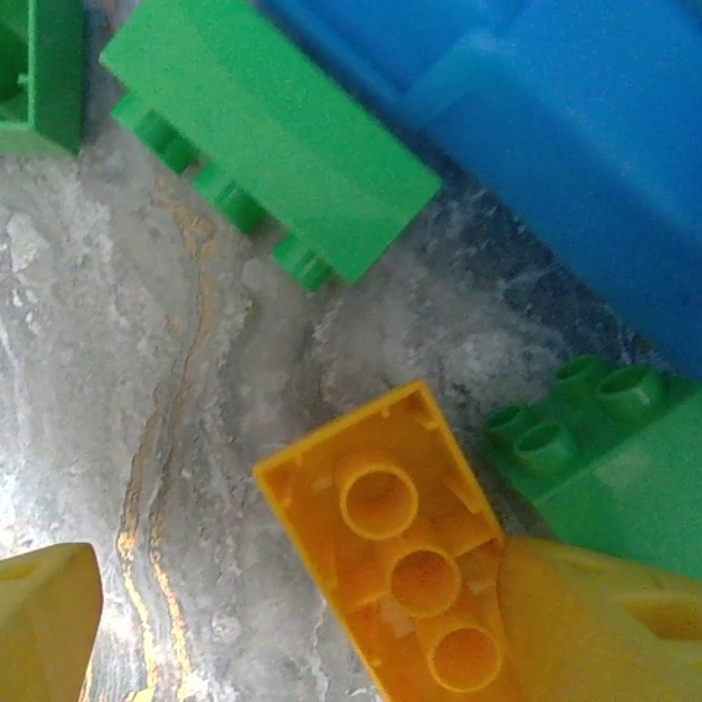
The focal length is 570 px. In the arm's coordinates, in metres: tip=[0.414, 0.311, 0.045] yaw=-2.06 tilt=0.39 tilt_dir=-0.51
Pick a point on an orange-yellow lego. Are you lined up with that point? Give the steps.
Orange-yellow lego: at (378, 500)
Where the gripper would land: (300, 559)
Gap right in the image ≈ 0.014 m
Gap up in the image ≈ 0.010 m
Image right, in the arm's axes = (cos(yaw), sin(yaw)) = (cos(-2.06), sin(-2.06)) = (-0.470, -0.883)
Image up, in the arm's axes = (-sin(yaw), cos(yaw)) = (0.883, -0.470)
Move = gap right · image right + gap up · image up = 0.014 · (-0.470, -0.883) + 0.010 · (0.883, -0.470) = (0.002, -0.017) m
New position = tip + move = (0.414, 0.311) + (0.002, -0.017) = (0.416, 0.294) m
Length of the move = √(0.002² + (-0.017)²) = 0.017 m
Lined up (within 0.02 m)? 0.017 < 0.02, so yes
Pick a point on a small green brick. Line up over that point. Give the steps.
Small green brick: at (220, 87)
Where the gripper would land: (300, 559)
Gap right in the image ≈ -0.010 m
Gap up in the image ≈ 0.074 m
Image right, in the arm's axes = (cos(yaw), sin(yaw)) = (cos(-2.06), sin(-2.06)) = (-0.470, -0.883)
Image up, in the arm's axes = (-sin(yaw), cos(yaw)) = (0.883, -0.470)
Move = gap right · image right + gap up · image up = -0.010 · (-0.470, -0.883) + 0.074 · (0.883, -0.470) = (0.070, -0.026) m
New position = tip + move = (0.414, 0.311) + (0.070, -0.026) = (0.484, 0.285) m
Length of the move = √(0.070² + (-0.026)²) = 0.075 m
Lined up before the move (within 0.02 m)? 0.075 ≥ 0.02, so no
